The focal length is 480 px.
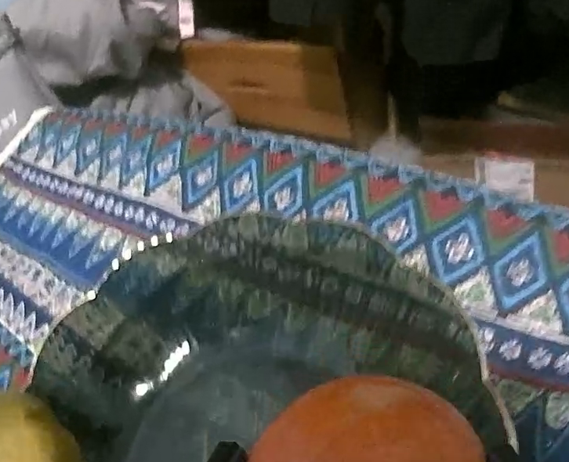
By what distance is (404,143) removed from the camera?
824mm

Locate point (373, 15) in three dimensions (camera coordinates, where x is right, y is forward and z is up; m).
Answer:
(0.092, 0.520, 0.256)

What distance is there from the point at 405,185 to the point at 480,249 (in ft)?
0.190

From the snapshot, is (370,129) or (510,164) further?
(370,129)

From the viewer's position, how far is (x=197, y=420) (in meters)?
0.235

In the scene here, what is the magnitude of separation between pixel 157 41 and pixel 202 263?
0.643 meters

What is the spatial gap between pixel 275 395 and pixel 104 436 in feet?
0.345

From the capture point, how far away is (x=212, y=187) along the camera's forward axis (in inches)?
12.73

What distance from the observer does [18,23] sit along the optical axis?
0.611m

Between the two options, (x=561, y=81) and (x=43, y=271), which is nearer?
(x=43, y=271)

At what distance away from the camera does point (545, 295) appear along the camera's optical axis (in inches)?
8.25

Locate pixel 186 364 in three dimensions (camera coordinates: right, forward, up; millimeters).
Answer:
(-56, 257, -71)

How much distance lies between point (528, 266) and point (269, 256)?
13.6 centimetres

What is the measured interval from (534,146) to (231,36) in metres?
0.546

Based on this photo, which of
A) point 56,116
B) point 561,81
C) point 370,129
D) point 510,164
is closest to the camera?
point 56,116

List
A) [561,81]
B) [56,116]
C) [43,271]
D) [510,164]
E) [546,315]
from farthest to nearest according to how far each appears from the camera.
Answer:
[561,81]
[510,164]
[56,116]
[43,271]
[546,315]

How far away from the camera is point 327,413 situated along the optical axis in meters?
0.095

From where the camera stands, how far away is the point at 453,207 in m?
0.250

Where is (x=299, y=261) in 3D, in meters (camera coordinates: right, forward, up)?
(0.008, 0.263, -0.017)

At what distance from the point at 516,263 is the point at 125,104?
0.702 meters

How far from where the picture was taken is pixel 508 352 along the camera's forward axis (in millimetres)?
201

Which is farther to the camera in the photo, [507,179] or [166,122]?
[507,179]

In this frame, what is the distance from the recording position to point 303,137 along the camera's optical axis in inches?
33.62
